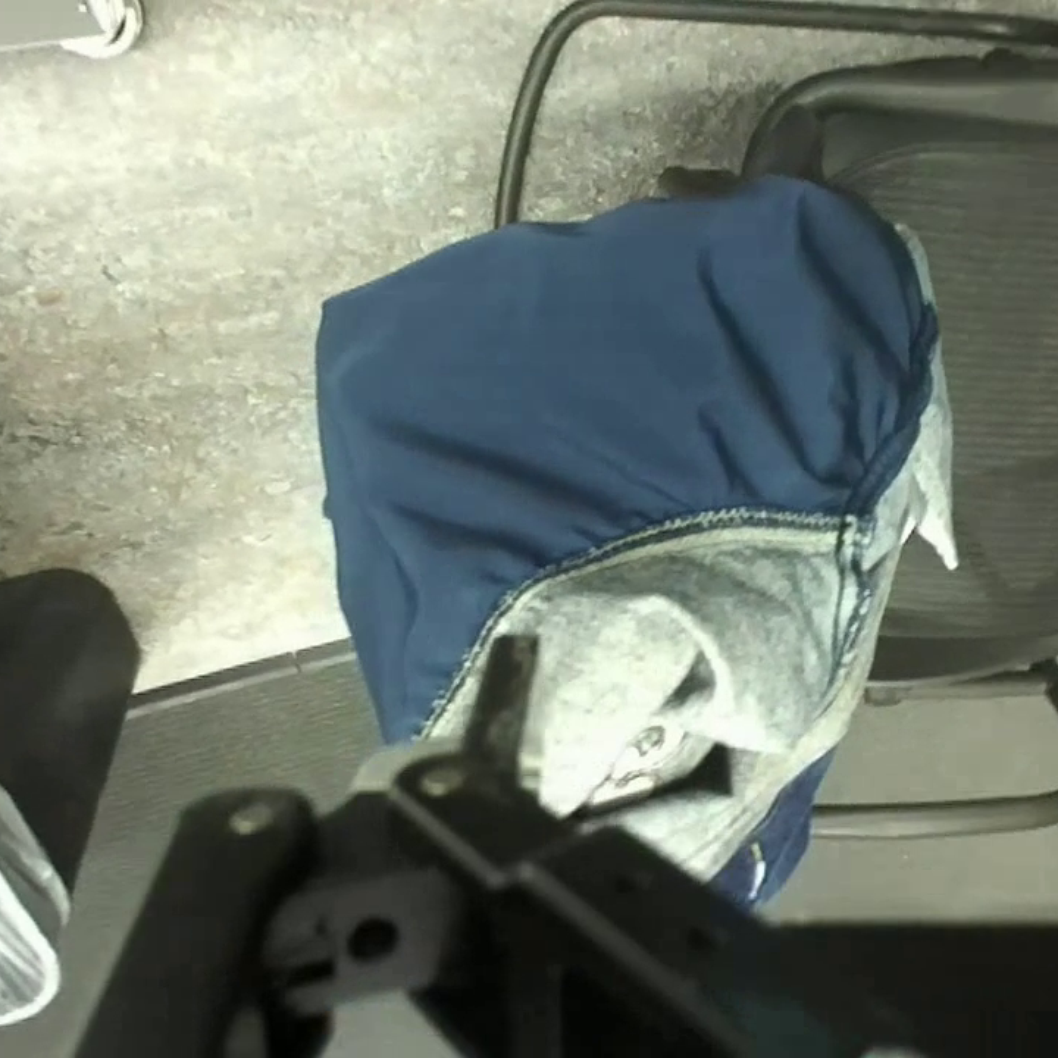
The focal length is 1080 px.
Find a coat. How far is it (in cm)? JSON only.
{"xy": [616, 366], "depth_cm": 35.2}
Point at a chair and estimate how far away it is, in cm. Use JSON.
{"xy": [1035, 397], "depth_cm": 97.7}
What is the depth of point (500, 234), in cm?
40.2
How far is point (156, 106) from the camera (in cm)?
118.3
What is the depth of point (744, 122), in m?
1.26
